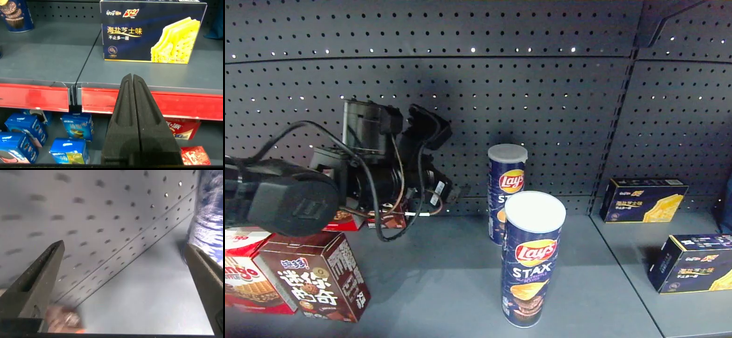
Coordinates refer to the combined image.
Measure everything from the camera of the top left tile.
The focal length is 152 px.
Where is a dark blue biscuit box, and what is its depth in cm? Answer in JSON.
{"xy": [153, 31], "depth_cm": 26.0}
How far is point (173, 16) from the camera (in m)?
0.242
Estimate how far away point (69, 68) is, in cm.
28.0
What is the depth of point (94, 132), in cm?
63.8
